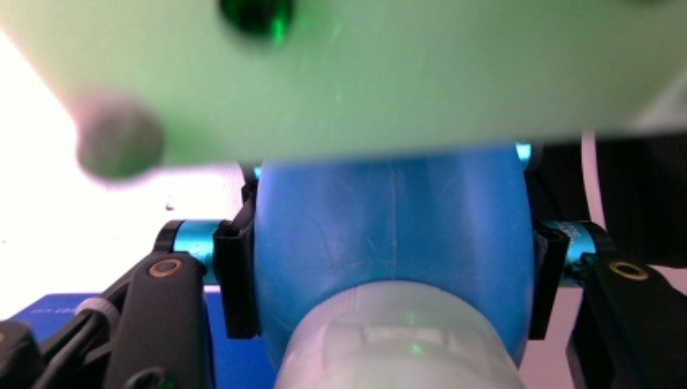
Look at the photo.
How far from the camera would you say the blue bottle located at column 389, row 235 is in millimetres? 70
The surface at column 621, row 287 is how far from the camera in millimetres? 67
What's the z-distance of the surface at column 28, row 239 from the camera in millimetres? 300
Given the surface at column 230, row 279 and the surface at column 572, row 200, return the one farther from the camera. surface at column 572, row 200
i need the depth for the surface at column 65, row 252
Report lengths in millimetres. 302
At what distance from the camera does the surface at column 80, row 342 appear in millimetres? 61
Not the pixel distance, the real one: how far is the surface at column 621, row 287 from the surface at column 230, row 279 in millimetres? 81
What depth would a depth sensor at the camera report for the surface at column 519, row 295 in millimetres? 73
